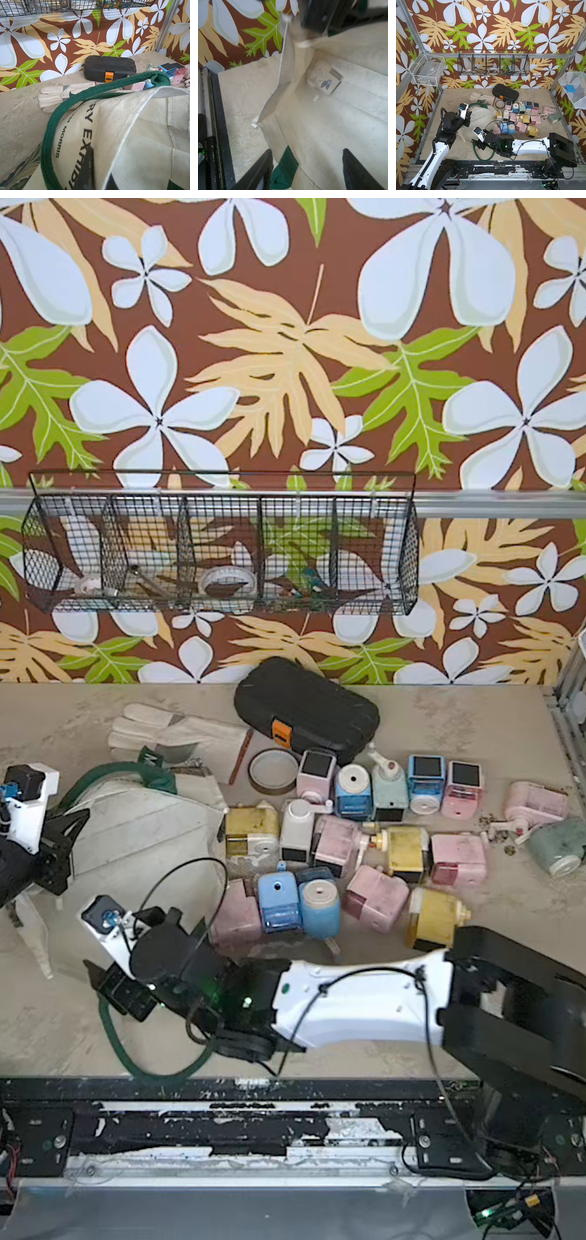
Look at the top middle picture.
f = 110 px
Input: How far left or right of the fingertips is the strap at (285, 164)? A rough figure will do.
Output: Maybe 32 mm to the left.
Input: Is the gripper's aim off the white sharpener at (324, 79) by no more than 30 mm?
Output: No
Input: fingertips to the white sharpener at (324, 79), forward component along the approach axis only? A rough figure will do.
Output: 204 mm in the pointing direction.
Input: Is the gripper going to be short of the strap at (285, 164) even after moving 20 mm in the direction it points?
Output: Yes
